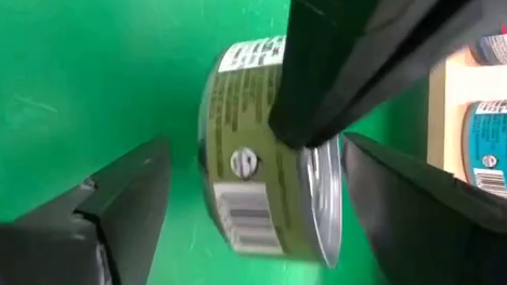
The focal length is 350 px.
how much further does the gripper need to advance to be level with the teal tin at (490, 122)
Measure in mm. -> 134
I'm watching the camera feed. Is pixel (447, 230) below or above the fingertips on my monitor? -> below
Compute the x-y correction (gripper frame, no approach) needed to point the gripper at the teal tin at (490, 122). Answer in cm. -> right by 18.5 / down by 5.5
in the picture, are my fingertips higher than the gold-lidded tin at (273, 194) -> yes
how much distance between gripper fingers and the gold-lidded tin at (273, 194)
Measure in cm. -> 1.5
